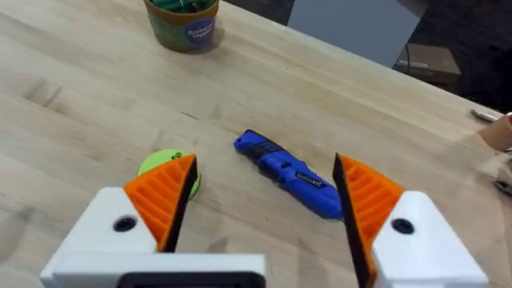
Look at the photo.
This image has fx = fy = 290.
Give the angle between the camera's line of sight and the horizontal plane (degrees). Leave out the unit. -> 62
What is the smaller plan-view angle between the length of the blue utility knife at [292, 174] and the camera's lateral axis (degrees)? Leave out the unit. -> 40
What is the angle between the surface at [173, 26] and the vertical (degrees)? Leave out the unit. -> 2
